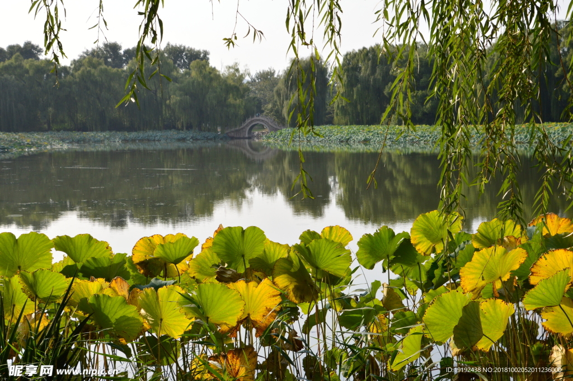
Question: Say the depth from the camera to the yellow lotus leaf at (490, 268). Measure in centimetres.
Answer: approximately 474.6 cm

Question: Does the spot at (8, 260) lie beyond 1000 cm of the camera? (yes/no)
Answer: no

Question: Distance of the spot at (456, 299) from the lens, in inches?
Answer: approximately 170.6 in

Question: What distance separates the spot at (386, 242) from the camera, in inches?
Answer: approximately 213.5 in

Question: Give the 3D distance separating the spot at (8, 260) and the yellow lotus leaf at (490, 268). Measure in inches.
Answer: approximately 117.8 in

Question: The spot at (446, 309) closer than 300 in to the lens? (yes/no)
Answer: yes

